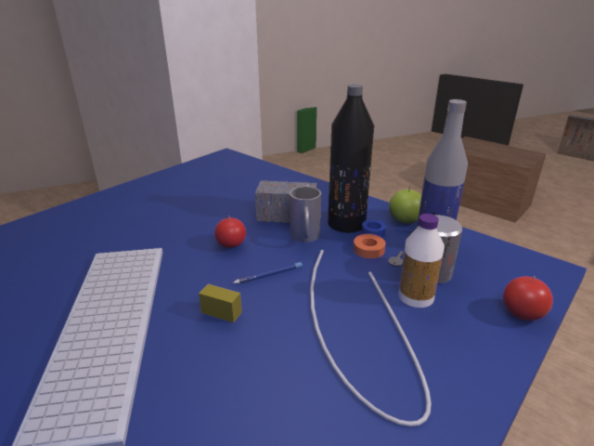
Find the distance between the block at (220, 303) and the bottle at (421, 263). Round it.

0.33 meters

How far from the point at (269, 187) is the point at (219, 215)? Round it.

0.14 meters

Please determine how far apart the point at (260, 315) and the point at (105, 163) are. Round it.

1.81 meters

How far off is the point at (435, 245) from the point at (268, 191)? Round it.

0.42 meters

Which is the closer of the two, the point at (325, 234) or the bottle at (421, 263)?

the bottle at (421, 263)

